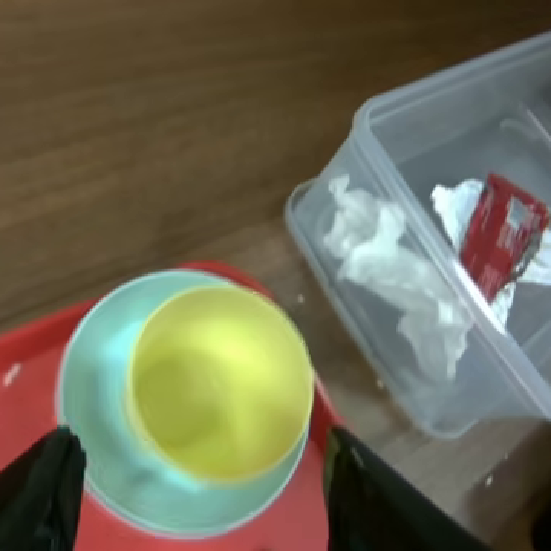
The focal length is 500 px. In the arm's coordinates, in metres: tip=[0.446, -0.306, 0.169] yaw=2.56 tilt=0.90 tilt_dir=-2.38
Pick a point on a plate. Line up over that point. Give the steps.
Plate: pixel (94, 421)
Going straight down, the gripper lands at: (117, 474)
Gap right in the picture: about -0.012 m
Gap up in the picture: about 0.022 m
Picture right, in the arm's axes = (cos(yaw), sin(yaw)) = (cos(2.56), sin(2.56)) = (-0.836, 0.549)
Picture up, in the arm's axes = (-sin(yaw), cos(yaw)) = (-0.549, -0.836)
Move = gap right * picture right + gap up * picture up = -0.012 * (-0.836, 0.549) + 0.022 * (-0.549, -0.836) = (-0.002, -0.025) m
Goal = tip + move = (0.446, -0.306) + (-0.002, -0.025) = (0.444, -0.331) m
Distance to move = sqrt((-0.002)^2 + (-0.025)^2) = 0.025 m
Lined up before moving (within 0.02 m)? 0.025 >= 0.02, so no
